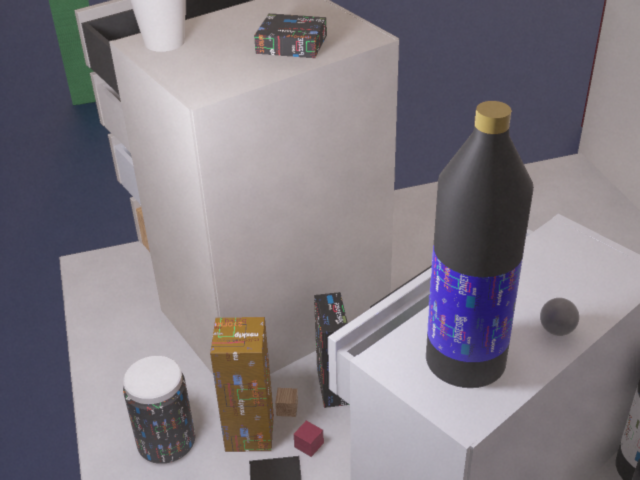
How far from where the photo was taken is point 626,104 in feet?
5.46

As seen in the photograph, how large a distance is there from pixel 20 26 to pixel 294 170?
11.365 ft

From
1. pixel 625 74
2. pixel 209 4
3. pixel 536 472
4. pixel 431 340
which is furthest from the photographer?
pixel 625 74

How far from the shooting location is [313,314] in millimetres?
1361

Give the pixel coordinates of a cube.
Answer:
(286, 402)

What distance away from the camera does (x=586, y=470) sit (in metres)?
1.17

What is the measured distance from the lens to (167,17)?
112.4 centimetres

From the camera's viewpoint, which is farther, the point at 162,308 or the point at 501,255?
the point at 162,308

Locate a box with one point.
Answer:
[290,35]

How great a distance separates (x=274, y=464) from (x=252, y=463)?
32 mm

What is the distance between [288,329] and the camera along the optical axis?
4.410 ft

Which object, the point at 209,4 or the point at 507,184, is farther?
the point at 209,4

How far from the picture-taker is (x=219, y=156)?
1089 mm

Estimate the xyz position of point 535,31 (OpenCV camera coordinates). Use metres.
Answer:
(1.006, -0.973, 3.986)

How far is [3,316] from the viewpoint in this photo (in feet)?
8.35

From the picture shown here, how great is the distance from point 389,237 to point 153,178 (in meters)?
0.39

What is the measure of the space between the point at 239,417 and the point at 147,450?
0.470 feet

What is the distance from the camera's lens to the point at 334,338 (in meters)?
0.99

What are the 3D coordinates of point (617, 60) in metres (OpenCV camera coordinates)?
(0.580, -0.350, 1.665)
